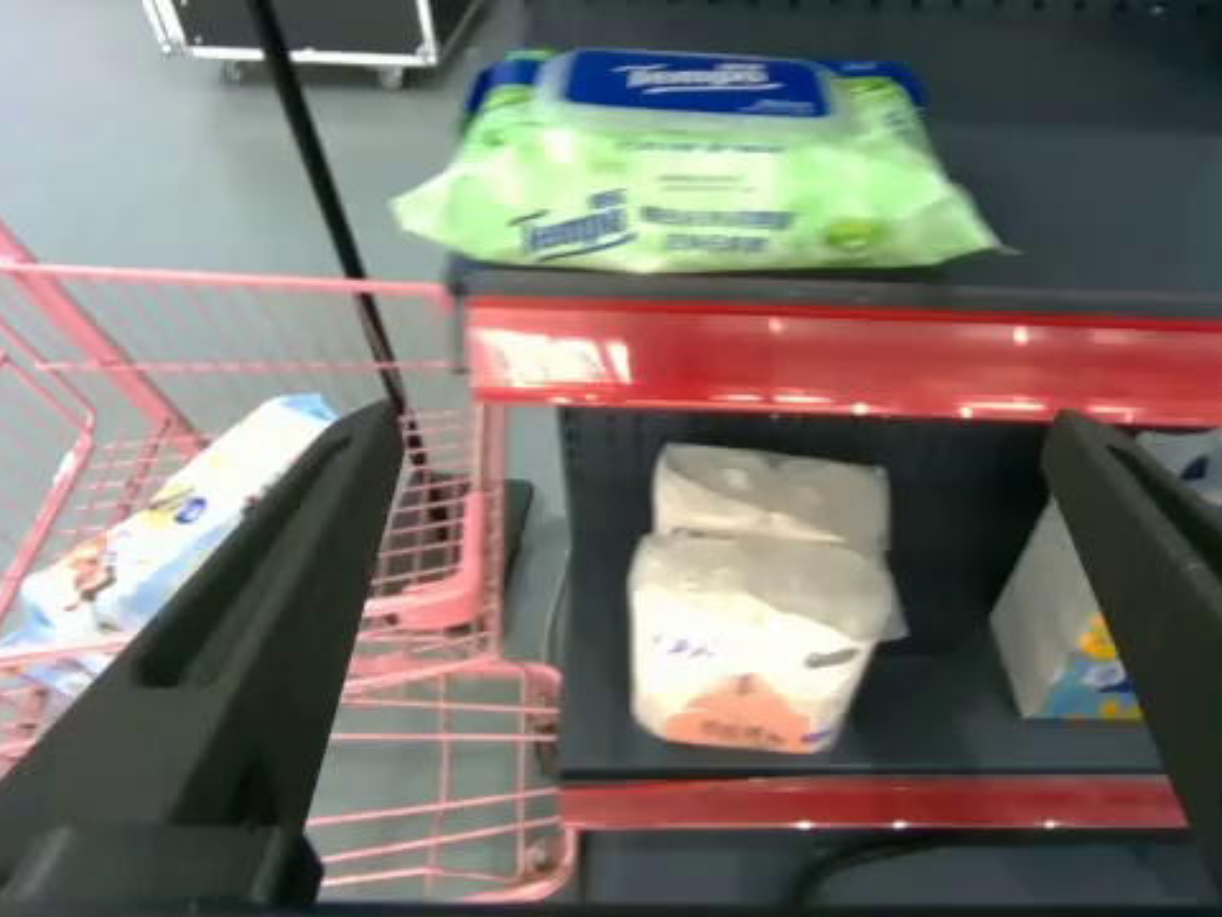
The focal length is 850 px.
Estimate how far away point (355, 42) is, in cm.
235.9
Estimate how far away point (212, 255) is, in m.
1.992
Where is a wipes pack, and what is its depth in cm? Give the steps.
Position in the image: (647, 161)
Opposite edges: (456, 153), (942, 175)
Span in pixels = √((942 - 456)² + (175 - 153)²) = 486 px
Actual span ≈ 16.2 cm
Depth = focal length × actual span / span in pixels = 850 × 16.2 / 486 = 28.3 cm
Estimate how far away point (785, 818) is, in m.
0.625
